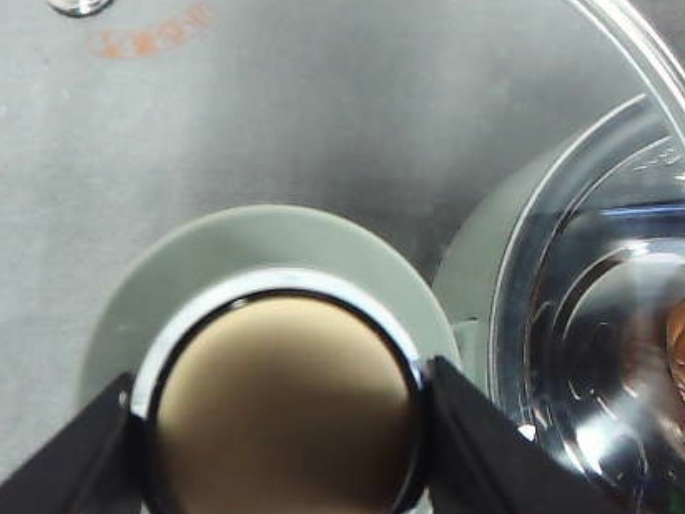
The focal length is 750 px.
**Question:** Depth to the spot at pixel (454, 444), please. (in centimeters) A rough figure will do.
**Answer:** 11 centimeters.

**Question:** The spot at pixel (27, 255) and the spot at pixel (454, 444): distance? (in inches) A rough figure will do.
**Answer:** 14 inches.

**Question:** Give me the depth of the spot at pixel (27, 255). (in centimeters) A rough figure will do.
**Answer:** 41 centimeters.

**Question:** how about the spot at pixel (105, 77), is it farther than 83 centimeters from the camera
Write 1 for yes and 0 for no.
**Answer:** 0

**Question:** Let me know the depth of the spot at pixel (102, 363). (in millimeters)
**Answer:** 127 millimeters.

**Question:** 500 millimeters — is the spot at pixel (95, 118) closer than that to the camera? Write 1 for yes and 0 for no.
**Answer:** 1

